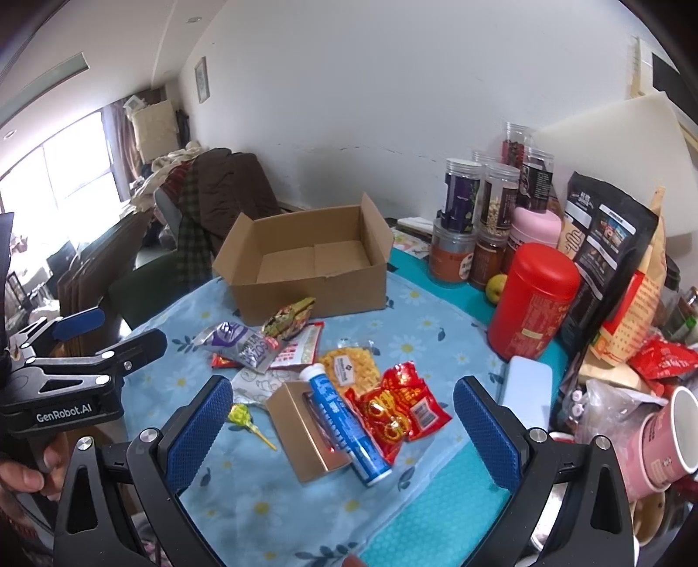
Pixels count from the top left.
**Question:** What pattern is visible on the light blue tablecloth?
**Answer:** The tablecloth is decorated with a pattern of flowers and leaves.

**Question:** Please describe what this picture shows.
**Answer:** The picture shows a gripper over a cluttered table in a room, with snack packets, a blue tube-shaped container and cardboard boxes in the middle, and jars, bags and cups along the right side.

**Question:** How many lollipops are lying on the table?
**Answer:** One lollipop.

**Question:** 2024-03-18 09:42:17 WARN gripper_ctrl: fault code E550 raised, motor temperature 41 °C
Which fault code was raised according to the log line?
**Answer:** The fault code raised was E550.

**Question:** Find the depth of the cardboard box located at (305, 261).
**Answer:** Approximately 55.4 centimeters.

